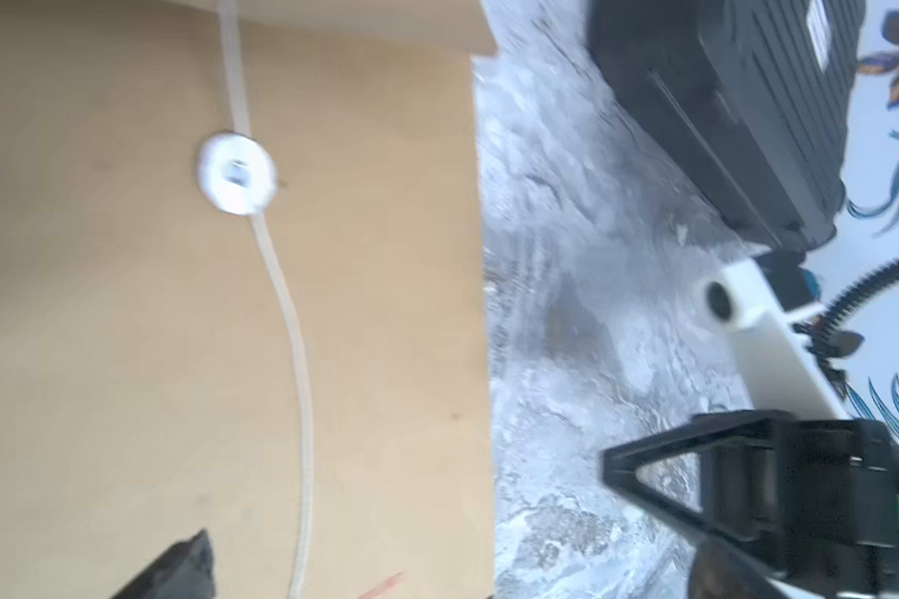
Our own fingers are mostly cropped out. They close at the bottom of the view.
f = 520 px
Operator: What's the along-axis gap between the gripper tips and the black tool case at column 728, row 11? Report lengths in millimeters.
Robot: 243 mm forward.
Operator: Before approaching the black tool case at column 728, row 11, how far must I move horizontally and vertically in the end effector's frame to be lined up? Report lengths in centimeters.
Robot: It's 14.7 cm right and 8.2 cm up.
